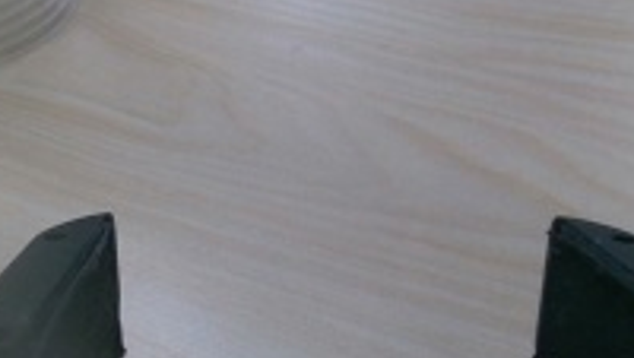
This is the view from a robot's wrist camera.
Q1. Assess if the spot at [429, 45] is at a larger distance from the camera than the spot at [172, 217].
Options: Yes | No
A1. Yes

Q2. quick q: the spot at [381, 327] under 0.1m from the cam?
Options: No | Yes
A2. No

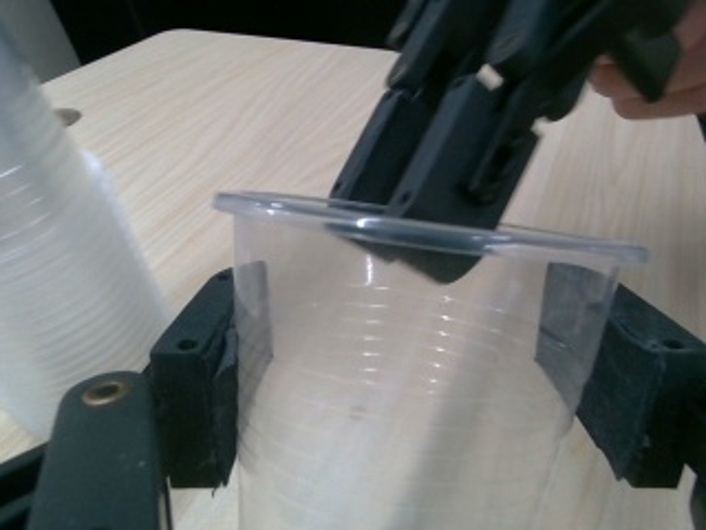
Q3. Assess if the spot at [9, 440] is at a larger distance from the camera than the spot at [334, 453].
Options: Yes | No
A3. Yes

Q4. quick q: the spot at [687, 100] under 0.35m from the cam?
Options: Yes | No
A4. Yes

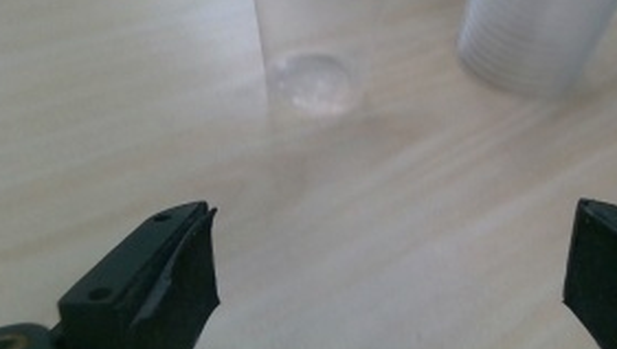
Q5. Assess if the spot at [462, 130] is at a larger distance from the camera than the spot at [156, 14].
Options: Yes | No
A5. No

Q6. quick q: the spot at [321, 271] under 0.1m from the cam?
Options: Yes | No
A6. No

